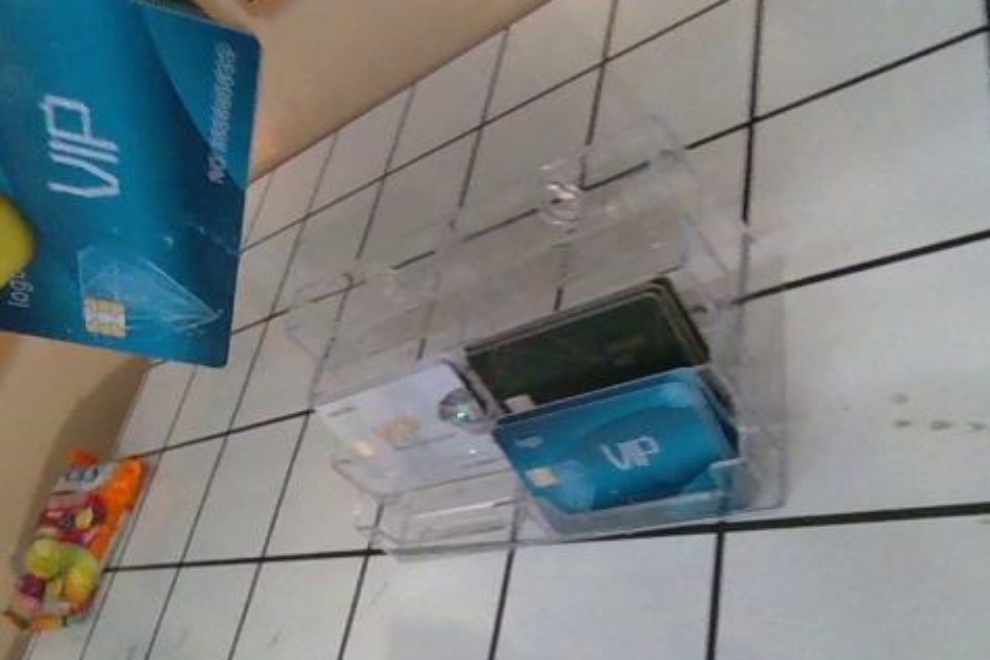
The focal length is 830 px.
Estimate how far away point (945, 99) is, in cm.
31.6
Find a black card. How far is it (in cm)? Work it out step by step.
Position in the image: (585, 345)
Endpoints: (571, 308), (598, 390)
Span in pixels = √((598 - 571)² + (390 - 308)²) = 86 px
Actual span ≈ 3.2 cm
Depth = focal length × actual span / span in pixels = 830 × 3.2 / 86 = 30.9 cm
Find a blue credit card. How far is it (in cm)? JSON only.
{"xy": [86, 157], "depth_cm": 14.8}
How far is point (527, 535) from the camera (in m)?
0.356
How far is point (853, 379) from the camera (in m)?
0.289
